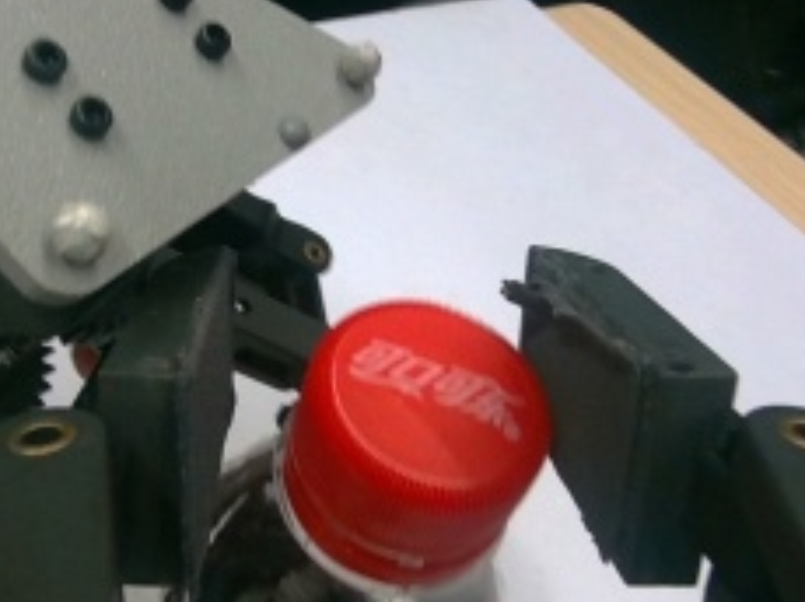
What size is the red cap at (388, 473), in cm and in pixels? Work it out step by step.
Actual size ~ 3.9 cm
Endpoints: (336, 562), (480, 322)
Size in the image = sqrt((480 - 336)**2 + (562 - 322)**2) = 280 px
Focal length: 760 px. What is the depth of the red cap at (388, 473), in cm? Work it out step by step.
Distance from the camera = focal length * actual size / size in the image = 760 * 3.9 / 280 = 10.6 cm
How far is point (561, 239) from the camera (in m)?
0.407
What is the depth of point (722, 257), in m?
0.410
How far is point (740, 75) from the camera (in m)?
1.445
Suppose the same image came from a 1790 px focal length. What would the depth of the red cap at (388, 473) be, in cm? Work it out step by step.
Distance from the camera = focal length * actual size / size in the image = 1790 * 3.9 / 280 = 24.9 cm
